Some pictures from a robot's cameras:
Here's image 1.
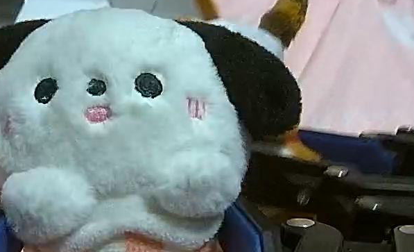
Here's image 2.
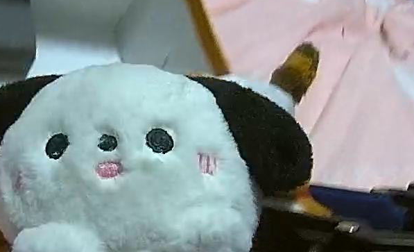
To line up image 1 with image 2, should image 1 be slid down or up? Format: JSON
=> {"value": "down"}
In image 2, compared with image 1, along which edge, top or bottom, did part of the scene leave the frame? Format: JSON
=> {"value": "bottom"}
